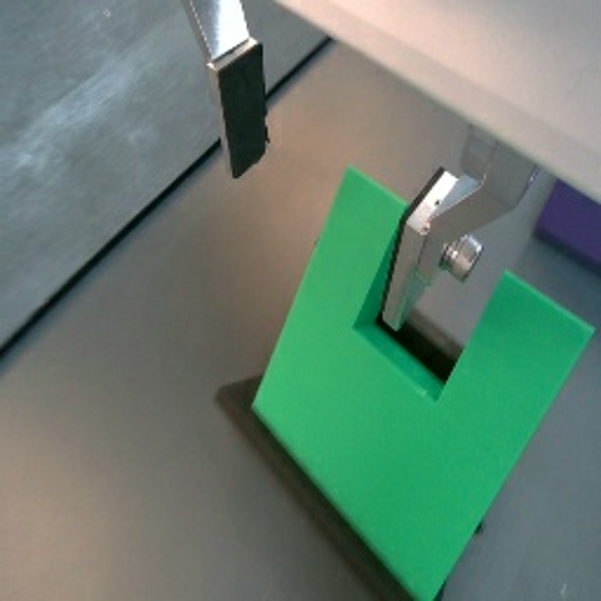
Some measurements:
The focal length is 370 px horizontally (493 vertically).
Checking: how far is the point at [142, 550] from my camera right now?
18.9 cm
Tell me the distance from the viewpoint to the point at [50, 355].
24.5 cm
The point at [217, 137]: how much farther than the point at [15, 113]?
6.0 cm
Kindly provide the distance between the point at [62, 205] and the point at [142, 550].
18.6 cm
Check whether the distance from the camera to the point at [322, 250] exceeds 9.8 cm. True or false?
True
